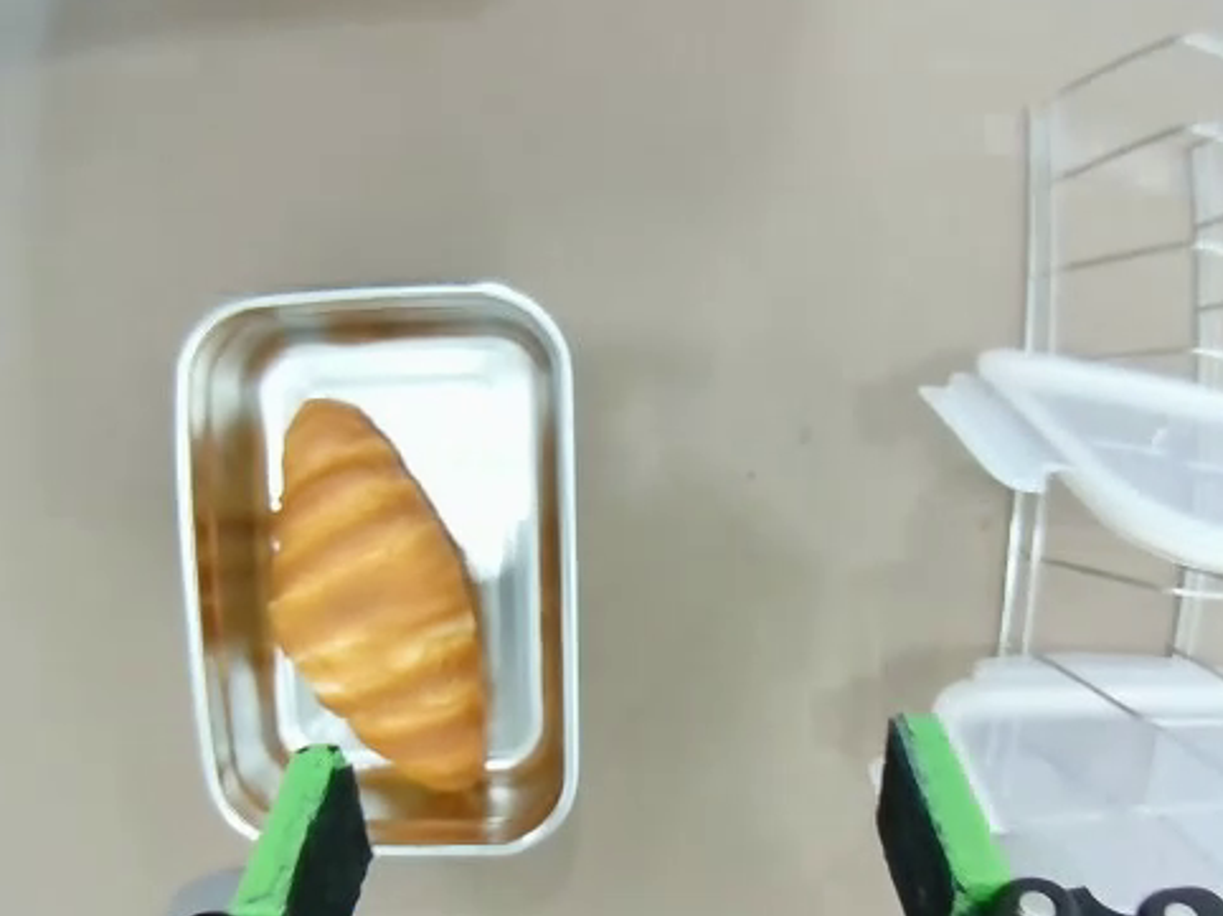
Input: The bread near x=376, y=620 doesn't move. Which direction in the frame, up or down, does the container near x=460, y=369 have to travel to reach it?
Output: Down.
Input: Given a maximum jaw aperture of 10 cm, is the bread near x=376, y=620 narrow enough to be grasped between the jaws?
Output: Yes.
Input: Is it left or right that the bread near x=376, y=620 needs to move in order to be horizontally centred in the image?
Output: Right.
